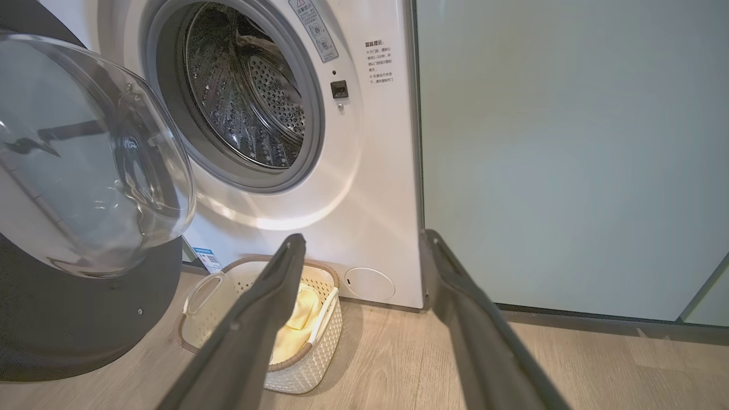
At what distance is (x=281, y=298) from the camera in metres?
0.076

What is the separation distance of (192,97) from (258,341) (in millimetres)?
594

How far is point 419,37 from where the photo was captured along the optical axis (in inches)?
11.70

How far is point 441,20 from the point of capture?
28.2cm

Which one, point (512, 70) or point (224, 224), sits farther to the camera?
point (224, 224)

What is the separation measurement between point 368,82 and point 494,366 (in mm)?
338

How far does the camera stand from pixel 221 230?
62.6 cm

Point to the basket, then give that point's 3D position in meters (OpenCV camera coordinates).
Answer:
[307, 370], at (-0.090, 0.270, 0.451)

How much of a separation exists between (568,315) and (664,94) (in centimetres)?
38.9

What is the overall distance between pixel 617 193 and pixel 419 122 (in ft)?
0.870

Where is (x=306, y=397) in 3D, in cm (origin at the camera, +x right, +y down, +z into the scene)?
(-10.2, 35.0, 49.8)

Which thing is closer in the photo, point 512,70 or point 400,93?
point 512,70

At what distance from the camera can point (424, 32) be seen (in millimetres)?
293

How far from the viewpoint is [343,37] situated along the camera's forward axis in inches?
12.72

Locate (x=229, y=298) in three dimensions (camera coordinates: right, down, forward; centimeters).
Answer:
(-29.7, 20.9, 61.8)

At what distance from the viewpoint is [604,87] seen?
0.279 metres

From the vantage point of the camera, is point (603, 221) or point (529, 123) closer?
point (529, 123)

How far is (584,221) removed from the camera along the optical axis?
0.372 meters
